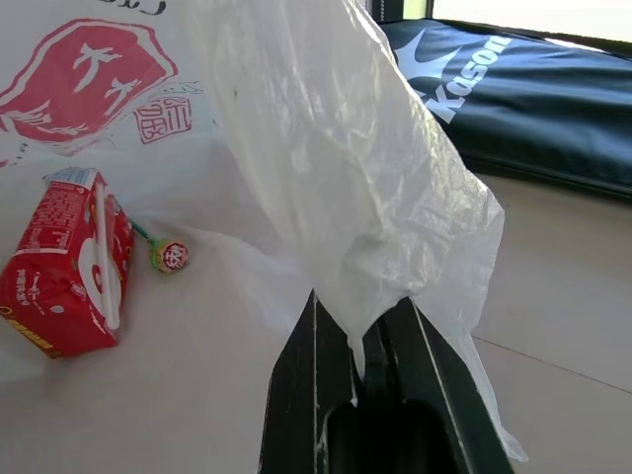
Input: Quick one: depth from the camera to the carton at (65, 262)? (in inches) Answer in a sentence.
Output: Along the camera's viewing axis, the carton at (65, 262) is 7.8 in out.
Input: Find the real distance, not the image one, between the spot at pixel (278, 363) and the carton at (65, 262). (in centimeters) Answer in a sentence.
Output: The distance separating the spot at pixel (278, 363) and the carton at (65, 262) is roughly 17.9 cm.
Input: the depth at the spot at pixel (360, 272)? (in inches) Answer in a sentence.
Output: The distance from the camera to the spot at pixel (360, 272) is 2.8 in.
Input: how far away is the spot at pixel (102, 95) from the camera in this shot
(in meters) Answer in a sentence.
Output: Relative to the camera, the spot at pixel (102, 95) sits at a depth of 0.260 m.
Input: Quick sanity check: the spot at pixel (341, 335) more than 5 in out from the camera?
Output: No
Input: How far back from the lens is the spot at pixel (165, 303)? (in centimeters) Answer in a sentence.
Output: From the lens, the spot at pixel (165, 303) is about 25.0 cm away.
